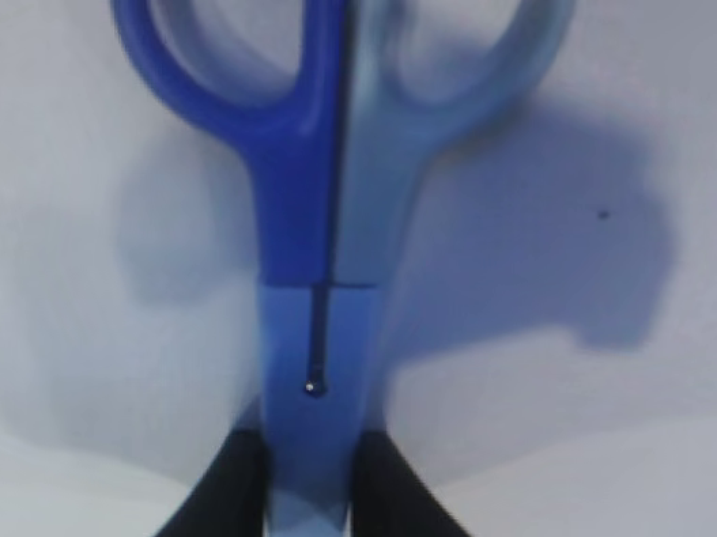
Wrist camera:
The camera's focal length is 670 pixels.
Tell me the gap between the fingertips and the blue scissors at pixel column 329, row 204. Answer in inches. about 2.2 in
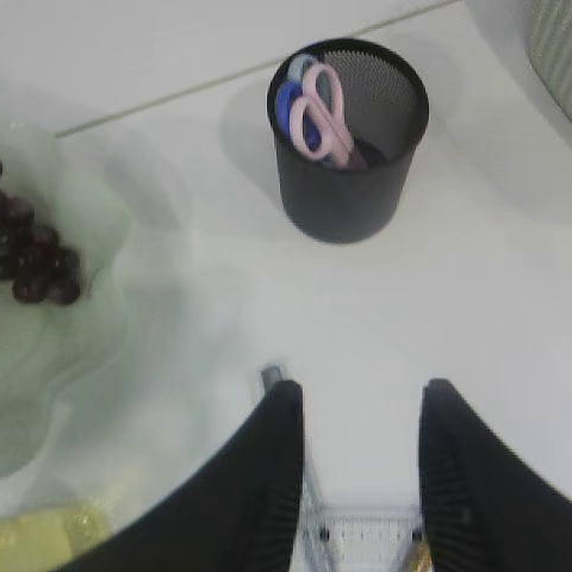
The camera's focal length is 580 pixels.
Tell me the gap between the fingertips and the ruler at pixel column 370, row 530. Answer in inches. about 9.4 in
